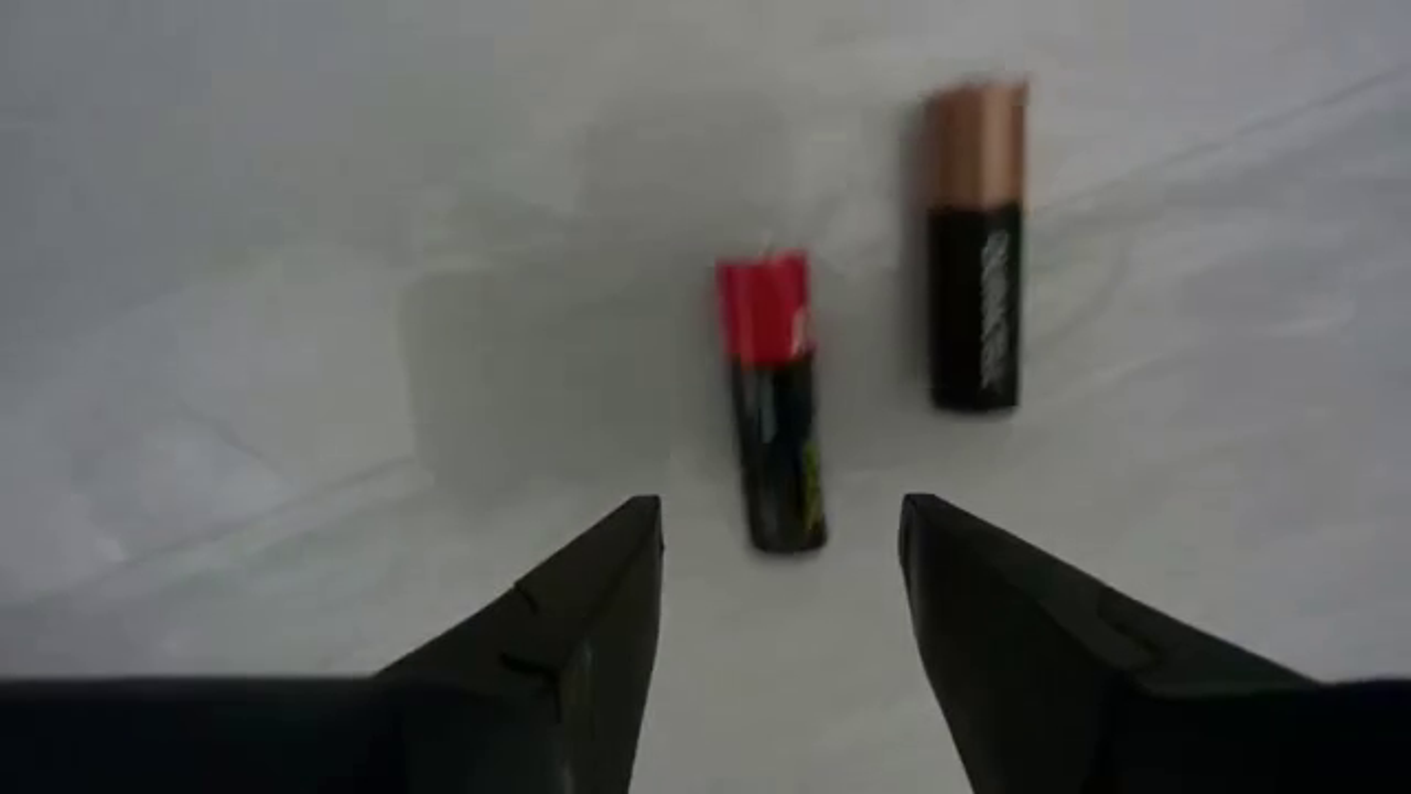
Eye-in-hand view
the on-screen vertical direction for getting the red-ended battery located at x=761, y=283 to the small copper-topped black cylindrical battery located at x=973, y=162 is up
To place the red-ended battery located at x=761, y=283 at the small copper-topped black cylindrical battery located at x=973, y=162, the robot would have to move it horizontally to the right in the image.
